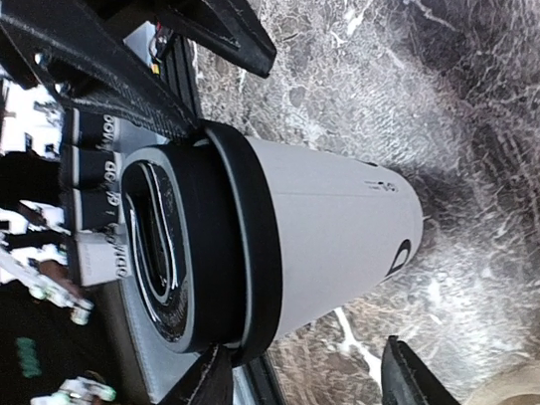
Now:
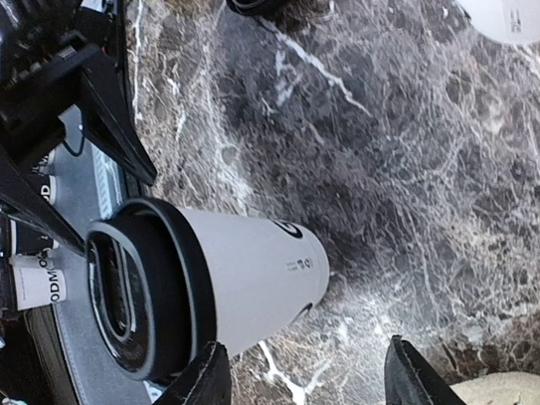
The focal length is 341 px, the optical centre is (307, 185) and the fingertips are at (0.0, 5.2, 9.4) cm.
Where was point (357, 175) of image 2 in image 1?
[447, 99]
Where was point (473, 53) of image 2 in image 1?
out of view
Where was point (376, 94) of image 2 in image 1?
[459, 6]
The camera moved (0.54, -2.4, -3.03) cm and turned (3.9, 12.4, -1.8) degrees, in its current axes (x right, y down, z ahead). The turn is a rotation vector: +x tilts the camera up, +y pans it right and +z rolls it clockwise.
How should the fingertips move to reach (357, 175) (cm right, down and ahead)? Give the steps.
Same point in image 1: (447, 99)
Lens distortion: too large to triangulate
Estimated depth ≈ 19.9 cm
Right of the camera = (x - centre x) * depth / focal length = (357 - 307) * 19.9 / 341 = 2.9 cm
Down from the camera = (y - centre y) * depth / focal length = (175 - 185) * 19.9 / 341 = -0.6 cm
Offset = (right, down, depth) - fingertips = (2.9, -0.6, 19.9) - (0.0, 5.2, 9.4) = (2.9, -5.8, 10.5) cm
If I closed now, would that point be between the fingertips? no
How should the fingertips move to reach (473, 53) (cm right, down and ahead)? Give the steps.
Same point in image 1: out of view, so can't triangulate
Estimated depth ≈ 16.2 cm
Right of the camera ≈ 9.1 cm
Down from the camera ≈ -7.3 cm
Offset = (right, down, depth) - fingertips = (9.1, -7.3, 16.2) - (0.0, 5.2, 9.4) = (9.1, -12.5, 6.8) cm
If I closed now, would that point be between the fingertips? no
